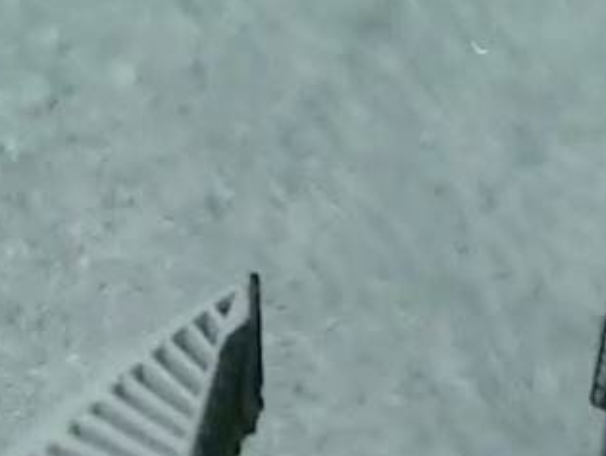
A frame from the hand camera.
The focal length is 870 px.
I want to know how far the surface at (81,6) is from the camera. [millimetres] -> 284 mm.
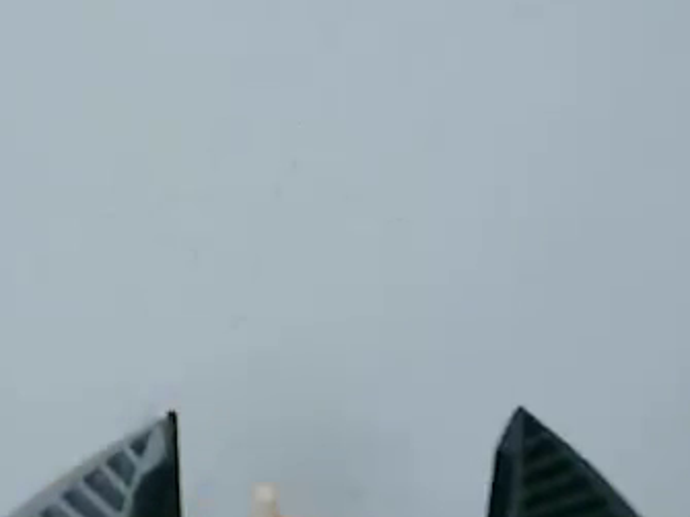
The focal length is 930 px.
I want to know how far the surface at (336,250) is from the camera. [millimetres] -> 392 mm.
